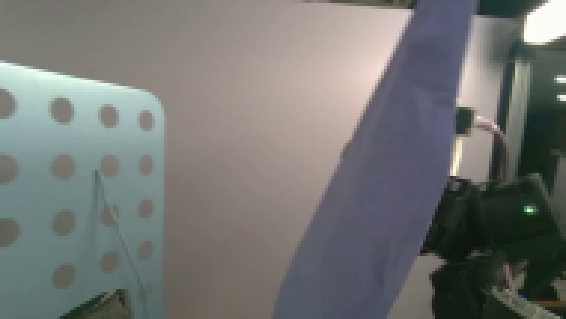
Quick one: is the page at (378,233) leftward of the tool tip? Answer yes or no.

No.

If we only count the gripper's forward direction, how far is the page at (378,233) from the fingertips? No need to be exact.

5 cm.

